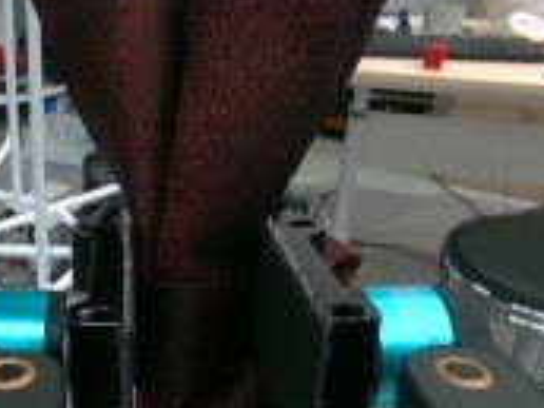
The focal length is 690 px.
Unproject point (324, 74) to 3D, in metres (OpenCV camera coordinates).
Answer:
(0.006, -0.016, 0.091)

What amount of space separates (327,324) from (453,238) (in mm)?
1107

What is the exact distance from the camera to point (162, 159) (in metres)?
0.094

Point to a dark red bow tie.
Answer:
(207, 99)

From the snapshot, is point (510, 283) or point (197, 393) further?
point (510, 283)

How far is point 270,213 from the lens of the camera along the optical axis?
10.4cm

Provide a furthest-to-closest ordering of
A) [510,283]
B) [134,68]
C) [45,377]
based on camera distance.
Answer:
[510,283] → [134,68] → [45,377]

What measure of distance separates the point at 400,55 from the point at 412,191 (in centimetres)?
114.1

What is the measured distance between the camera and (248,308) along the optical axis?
0.109m

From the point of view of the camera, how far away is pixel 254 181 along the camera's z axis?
9.5cm

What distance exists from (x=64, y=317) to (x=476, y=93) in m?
1.308

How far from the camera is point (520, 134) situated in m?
1.812

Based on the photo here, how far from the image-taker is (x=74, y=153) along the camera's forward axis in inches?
101.82

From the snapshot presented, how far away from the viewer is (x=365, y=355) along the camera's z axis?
8.0 centimetres

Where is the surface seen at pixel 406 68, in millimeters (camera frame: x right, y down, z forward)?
(235, -247, 1357)

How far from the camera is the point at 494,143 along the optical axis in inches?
71.98

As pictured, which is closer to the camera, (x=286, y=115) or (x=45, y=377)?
(x=45, y=377)

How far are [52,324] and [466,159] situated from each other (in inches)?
72.42
